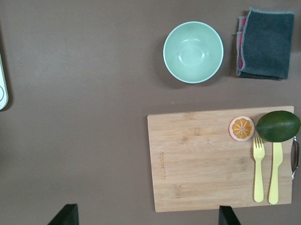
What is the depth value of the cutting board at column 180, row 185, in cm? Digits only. 55.2
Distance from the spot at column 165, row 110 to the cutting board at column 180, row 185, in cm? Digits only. 18.1
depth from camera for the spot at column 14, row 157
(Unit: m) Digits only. 0.592
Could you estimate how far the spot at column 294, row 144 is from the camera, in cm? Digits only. 52.9
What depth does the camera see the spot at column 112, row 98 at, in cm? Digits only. 55.5
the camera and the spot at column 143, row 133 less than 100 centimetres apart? yes
